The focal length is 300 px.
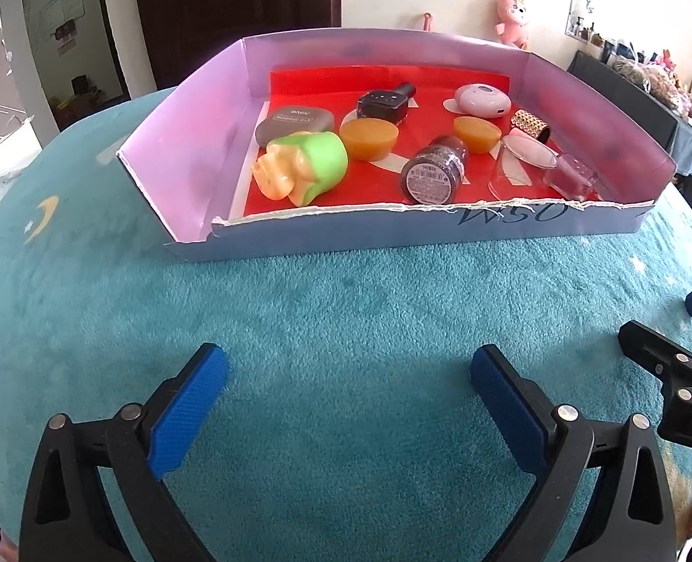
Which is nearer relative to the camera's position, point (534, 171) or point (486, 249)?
point (486, 249)

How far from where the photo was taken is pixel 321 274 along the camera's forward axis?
0.14 meters

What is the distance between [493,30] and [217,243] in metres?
1.37

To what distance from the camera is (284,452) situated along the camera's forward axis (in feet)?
0.30

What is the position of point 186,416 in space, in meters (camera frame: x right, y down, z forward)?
(-0.047, 0.041, 0.075)

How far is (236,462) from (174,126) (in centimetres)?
15.3

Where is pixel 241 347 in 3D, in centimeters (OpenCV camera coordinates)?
(-4.2, 2.7, 11.5)

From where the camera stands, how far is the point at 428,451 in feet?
0.30

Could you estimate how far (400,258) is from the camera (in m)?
0.14

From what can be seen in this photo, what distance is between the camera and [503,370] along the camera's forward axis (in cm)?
8.5

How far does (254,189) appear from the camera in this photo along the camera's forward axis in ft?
0.54

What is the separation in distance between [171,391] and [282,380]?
0.04m

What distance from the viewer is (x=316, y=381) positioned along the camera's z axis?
0.354ft

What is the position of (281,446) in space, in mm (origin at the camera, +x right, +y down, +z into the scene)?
(-22, 58, 94)

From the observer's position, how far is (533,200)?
105mm

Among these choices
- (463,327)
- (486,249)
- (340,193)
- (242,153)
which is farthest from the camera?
(242,153)

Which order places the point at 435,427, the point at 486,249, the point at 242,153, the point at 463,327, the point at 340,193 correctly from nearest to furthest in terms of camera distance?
the point at 435,427, the point at 463,327, the point at 486,249, the point at 340,193, the point at 242,153

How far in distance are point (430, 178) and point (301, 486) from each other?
14.2cm

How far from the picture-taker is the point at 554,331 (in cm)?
11.5

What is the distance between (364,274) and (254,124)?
173 millimetres

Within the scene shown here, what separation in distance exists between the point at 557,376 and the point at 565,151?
217mm

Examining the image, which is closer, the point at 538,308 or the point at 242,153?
the point at 538,308
